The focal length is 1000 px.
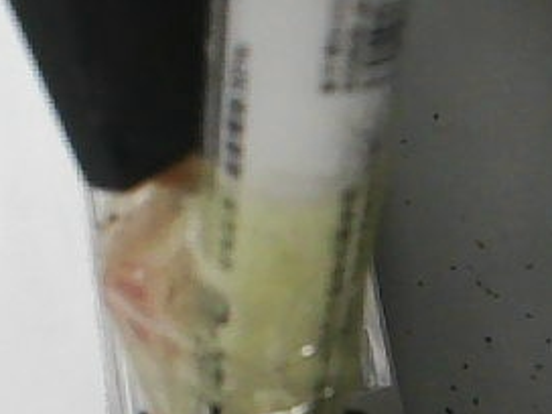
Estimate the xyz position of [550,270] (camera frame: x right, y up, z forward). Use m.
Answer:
(0.289, -0.067, 1.062)

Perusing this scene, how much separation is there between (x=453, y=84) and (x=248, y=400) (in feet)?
3.48

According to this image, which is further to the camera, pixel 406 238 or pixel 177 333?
pixel 406 238

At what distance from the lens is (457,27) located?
1.12 meters

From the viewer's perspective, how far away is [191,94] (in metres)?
0.08

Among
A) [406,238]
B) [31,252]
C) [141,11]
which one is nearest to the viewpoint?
[141,11]

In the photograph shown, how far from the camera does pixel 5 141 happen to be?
0.778 ft

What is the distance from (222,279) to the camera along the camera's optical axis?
0.09 meters

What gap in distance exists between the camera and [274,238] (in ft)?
0.27

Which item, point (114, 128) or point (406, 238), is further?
point (406, 238)

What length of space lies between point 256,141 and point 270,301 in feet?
0.05

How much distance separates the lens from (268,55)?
0.07 meters

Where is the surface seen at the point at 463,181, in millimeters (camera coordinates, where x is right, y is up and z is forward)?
(206, 28, 1104)

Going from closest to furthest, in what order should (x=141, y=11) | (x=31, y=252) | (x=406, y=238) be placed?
(x=141, y=11) < (x=31, y=252) < (x=406, y=238)

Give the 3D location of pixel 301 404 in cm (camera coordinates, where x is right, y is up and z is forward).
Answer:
(0.2, -1.8, 9.2)

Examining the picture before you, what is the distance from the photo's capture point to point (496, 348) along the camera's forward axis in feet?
3.51

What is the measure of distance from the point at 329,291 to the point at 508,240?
3.359ft

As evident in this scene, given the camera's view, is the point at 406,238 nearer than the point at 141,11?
No

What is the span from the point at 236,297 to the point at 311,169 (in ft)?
0.05

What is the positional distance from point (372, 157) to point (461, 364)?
1.03m

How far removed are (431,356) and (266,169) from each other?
1038 millimetres

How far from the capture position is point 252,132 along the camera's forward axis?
79mm

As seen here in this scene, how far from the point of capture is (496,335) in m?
1.07
